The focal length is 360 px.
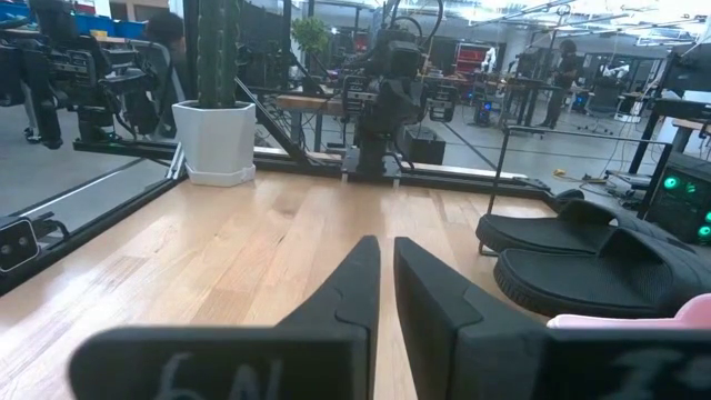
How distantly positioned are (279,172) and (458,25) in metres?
4.471

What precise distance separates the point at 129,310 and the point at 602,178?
13.981ft

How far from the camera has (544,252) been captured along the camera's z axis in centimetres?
38.0

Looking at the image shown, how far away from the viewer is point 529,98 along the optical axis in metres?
4.486

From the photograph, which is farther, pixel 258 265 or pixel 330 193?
pixel 330 193

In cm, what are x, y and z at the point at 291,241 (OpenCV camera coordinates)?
(-8.5, 5.7, 49.2)

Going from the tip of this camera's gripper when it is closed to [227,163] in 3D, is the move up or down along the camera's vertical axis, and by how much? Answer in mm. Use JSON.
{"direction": "up", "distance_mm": 81}

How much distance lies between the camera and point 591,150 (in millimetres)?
4328

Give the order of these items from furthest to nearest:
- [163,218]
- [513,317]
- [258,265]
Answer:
[163,218]
[258,265]
[513,317]

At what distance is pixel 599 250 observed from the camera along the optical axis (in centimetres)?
37.8

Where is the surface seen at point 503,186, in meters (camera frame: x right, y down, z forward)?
(0.316, -0.028, 0.769)

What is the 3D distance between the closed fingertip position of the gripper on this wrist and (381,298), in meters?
0.299

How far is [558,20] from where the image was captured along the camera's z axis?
4258 mm

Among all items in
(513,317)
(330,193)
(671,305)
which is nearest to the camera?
(513,317)

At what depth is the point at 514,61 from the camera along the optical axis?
14.576ft

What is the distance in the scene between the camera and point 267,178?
0.713m

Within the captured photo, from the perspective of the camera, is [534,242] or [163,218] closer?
[534,242]

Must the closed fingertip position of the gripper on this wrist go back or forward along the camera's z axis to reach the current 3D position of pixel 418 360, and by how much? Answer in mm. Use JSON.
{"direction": "back", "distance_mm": 22}

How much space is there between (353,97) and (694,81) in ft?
13.537

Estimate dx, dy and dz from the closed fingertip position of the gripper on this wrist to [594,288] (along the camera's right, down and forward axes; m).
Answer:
(0.201, 0.060, 0.209)

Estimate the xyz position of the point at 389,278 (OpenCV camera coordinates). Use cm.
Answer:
(4.1, 9.4, 43.4)

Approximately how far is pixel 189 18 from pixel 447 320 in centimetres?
70.2

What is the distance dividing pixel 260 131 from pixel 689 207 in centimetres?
327.2

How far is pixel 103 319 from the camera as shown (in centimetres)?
32.6

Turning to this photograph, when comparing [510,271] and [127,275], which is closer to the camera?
[510,271]

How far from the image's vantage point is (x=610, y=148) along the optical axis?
4.283 m

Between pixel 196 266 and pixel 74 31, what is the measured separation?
2.113 ft
